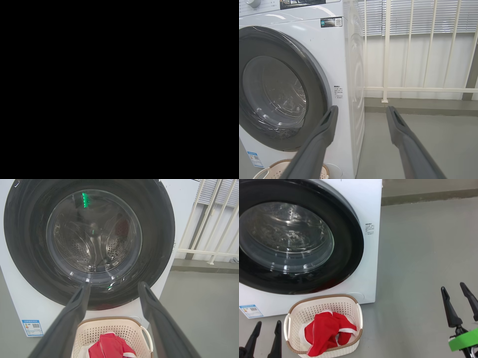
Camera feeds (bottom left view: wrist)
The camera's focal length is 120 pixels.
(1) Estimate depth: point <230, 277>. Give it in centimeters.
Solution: Approx. 165.4 centimeters.
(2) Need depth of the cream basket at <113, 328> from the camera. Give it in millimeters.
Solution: Approx. 562 millimeters.
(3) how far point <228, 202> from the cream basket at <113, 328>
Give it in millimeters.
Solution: Approx. 1704 millimeters.
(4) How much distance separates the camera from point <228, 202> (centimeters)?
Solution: Approx. 130.4 centimeters.
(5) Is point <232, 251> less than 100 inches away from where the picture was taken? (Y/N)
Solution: Y.
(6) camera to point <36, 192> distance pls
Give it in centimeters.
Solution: Approx. 27.9 centimeters.
